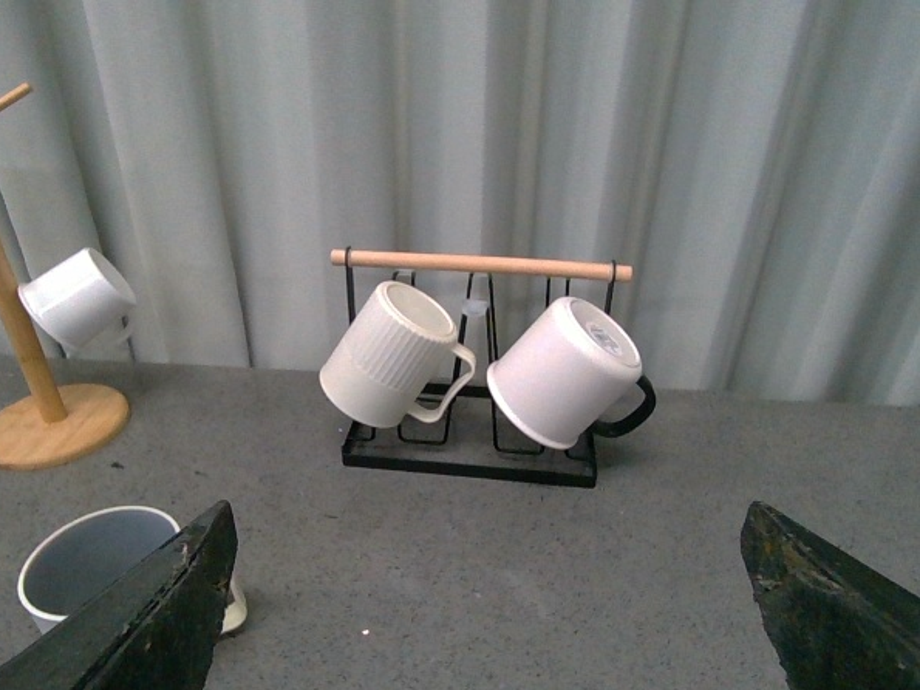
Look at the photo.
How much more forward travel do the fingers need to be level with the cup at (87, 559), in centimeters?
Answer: Roughly 18.7 cm
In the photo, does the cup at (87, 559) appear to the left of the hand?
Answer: Yes
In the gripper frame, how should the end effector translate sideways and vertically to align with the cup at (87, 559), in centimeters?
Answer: Left: 21.3 cm / down: 20.9 cm
